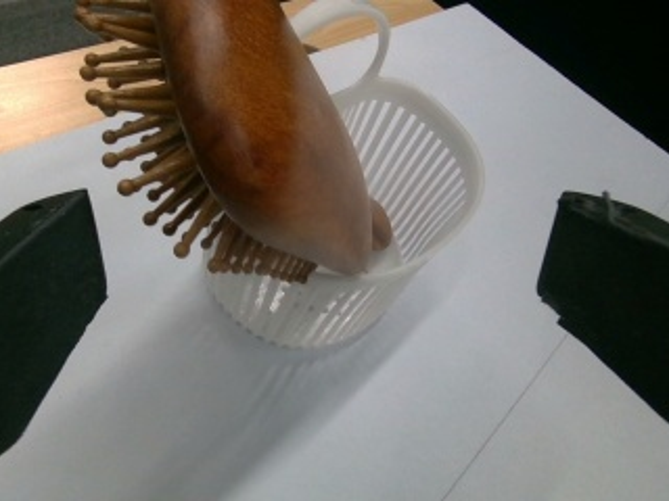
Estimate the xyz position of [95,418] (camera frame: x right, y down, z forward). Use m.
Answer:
(-0.108, 0.076, 0.194)

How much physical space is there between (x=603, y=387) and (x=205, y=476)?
9.73 inches

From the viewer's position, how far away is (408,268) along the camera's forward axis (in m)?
0.17

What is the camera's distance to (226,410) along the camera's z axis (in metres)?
0.21

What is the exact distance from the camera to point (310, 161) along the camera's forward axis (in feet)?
0.29

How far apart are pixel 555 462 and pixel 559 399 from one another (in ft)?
0.13

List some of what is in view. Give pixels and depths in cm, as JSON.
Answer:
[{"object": "small white slatted basket", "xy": [435, 178], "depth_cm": 25.4}, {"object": "brown wooden hairbrush", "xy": [268, 134], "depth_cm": 7.3}]

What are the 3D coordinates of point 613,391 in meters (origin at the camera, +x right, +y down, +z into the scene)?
(0.174, 0.089, 0.300)

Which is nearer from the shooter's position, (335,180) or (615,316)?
(615,316)

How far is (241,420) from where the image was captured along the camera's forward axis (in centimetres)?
21.5

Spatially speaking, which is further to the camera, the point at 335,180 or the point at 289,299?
the point at 289,299

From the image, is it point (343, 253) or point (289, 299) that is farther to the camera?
point (289, 299)

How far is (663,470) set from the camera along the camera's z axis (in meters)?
0.28

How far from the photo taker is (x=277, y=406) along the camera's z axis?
0.23 metres

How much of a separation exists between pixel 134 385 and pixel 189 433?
0.113 ft

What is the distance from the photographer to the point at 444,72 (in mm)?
454

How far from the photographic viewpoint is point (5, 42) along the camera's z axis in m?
1.08

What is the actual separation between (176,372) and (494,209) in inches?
10.35
